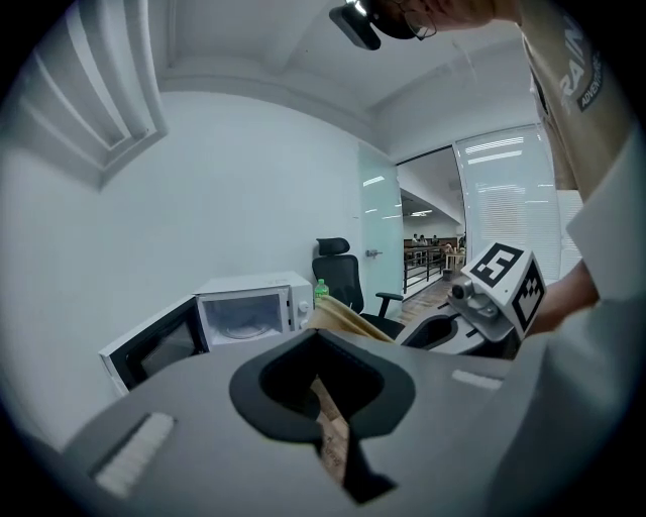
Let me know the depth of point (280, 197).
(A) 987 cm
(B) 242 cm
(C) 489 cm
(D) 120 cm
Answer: D
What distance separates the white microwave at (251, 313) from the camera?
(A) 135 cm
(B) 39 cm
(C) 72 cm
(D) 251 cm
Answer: C
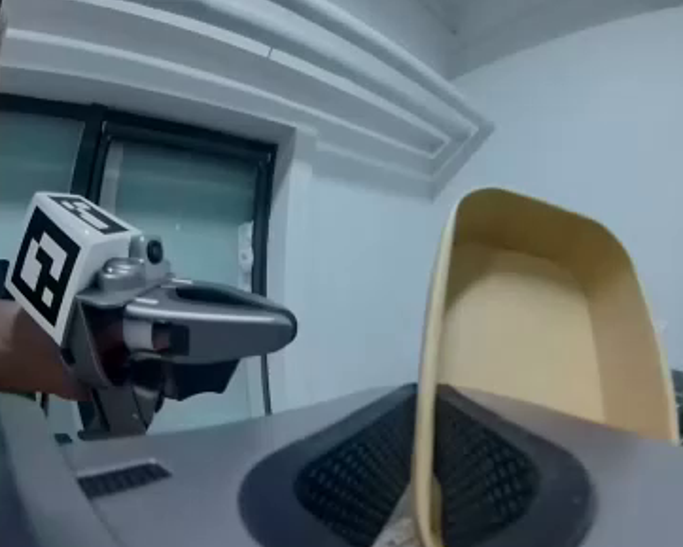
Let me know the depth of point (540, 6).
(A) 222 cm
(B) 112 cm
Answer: B
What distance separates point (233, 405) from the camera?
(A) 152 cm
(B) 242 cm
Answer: A
